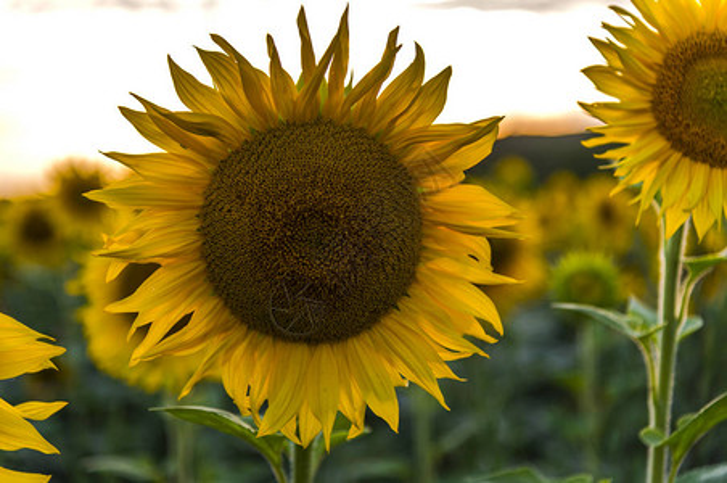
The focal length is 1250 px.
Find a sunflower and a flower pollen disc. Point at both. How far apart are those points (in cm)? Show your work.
Sunflower: pixel (309, 232), depth ~ 69.4 cm
Flower pollen disc: pixel (311, 232), depth ~ 69.5 cm
Offset across the image ~ 0.1 cm
Depth offset = 69.5 - 69.4 = 0.1 cm
Straight-line distance = sqrt(offset across the image**2 + depth offset**2) = sqrt(0.1**2 + 0.1**2) = 0.1 cm
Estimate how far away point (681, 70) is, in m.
0.82
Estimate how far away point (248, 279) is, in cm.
70.3
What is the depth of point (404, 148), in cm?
71.5
